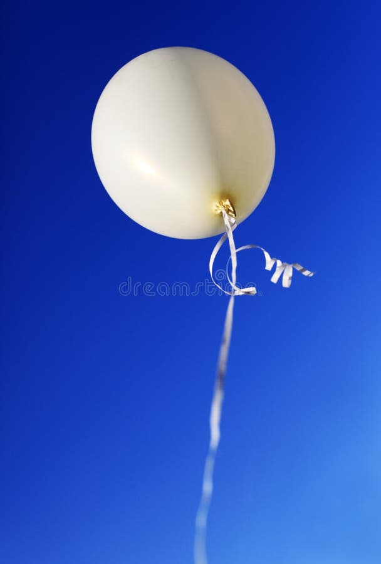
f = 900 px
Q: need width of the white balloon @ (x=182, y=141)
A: Approx. 27.5 cm
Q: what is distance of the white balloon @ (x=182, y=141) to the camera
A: Approx. 125.0 cm
